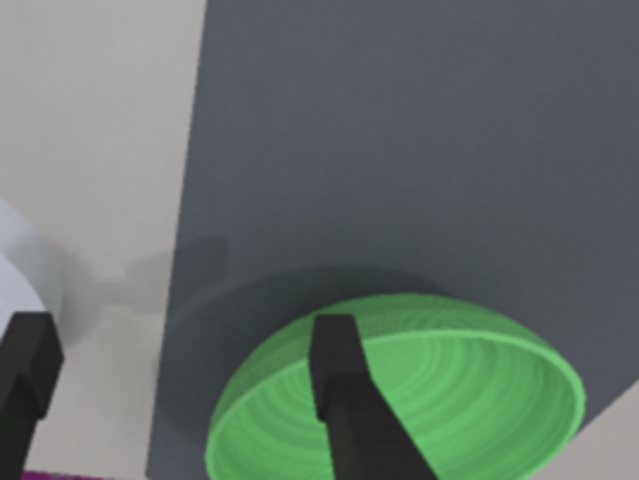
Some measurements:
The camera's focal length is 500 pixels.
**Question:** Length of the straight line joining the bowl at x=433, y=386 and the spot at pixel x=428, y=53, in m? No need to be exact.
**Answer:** 0.17 m

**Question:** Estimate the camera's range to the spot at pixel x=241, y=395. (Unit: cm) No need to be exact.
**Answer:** 18 cm

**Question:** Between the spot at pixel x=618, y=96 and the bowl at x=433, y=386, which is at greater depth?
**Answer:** the bowl at x=433, y=386

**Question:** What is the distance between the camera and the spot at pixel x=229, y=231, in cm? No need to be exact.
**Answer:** 19 cm

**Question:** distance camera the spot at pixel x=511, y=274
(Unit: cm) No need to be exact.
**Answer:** 24 cm

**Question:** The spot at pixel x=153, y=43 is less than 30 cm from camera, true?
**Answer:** yes

